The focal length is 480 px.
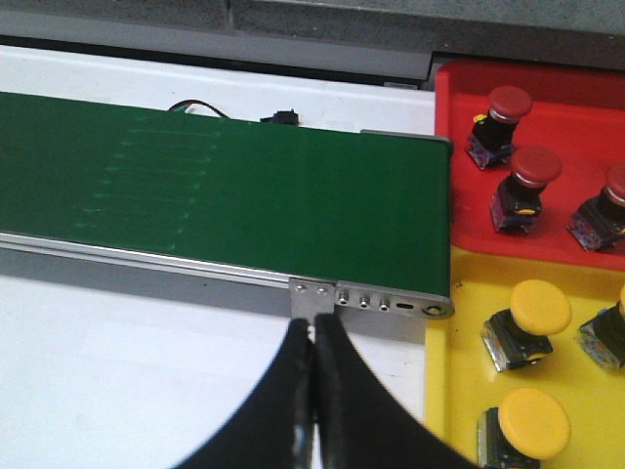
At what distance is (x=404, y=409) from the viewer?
0.074 meters

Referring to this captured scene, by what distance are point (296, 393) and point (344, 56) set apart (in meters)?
0.517

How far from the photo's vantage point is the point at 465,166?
1.571ft

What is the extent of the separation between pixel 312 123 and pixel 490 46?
195 millimetres

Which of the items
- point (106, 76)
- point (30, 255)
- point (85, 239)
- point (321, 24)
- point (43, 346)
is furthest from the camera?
point (106, 76)

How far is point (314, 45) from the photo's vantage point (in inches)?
21.30

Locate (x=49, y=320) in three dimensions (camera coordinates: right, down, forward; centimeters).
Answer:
(-20.9, 7.9, 39.1)

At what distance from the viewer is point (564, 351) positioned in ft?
1.200

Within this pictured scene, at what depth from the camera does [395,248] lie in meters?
0.342

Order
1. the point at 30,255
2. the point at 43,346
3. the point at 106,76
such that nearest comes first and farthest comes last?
1. the point at 43,346
2. the point at 30,255
3. the point at 106,76

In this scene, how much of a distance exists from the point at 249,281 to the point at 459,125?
306mm

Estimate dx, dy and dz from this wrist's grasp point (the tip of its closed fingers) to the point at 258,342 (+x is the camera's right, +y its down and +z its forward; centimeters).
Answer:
(-4.3, 6.1, 26.1)

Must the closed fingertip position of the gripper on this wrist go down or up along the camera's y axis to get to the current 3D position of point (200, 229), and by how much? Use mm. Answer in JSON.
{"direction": "up", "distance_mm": 28}

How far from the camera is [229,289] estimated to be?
0.406 metres

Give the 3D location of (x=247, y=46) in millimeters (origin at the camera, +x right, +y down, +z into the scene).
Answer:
(-72, -205, 560)

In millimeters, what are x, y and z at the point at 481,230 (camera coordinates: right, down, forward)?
(154, 6, 431)

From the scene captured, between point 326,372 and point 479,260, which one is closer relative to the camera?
point 326,372

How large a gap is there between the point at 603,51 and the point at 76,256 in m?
0.506

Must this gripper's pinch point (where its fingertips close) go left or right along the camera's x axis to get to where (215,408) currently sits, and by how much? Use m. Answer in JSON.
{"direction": "left", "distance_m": 0.071}

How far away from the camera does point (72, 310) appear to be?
0.396 metres

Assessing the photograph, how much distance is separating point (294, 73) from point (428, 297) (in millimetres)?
361

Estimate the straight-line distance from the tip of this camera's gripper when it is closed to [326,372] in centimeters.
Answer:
3.0

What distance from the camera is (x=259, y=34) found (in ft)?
1.753

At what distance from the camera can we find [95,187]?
380 millimetres

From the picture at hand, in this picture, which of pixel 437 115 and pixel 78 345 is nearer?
pixel 78 345

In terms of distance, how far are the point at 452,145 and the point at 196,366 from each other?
27.2 cm

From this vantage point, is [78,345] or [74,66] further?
[74,66]
